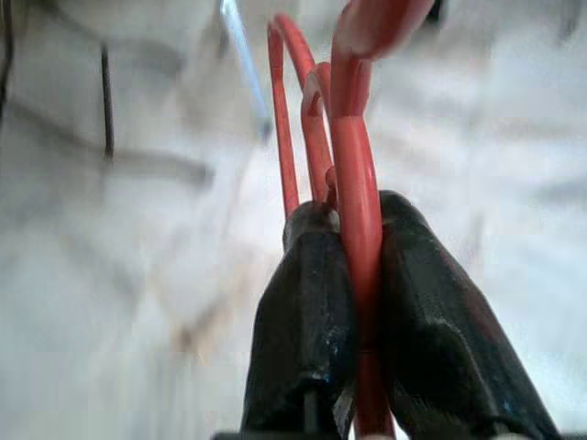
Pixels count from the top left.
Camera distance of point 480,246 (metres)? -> 0.835 metres
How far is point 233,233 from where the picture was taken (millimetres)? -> 844 millimetres
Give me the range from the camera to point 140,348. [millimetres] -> 745 millimetres
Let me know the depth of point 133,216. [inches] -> 33.8 inches
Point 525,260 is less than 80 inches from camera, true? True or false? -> true
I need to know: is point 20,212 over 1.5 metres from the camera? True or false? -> false
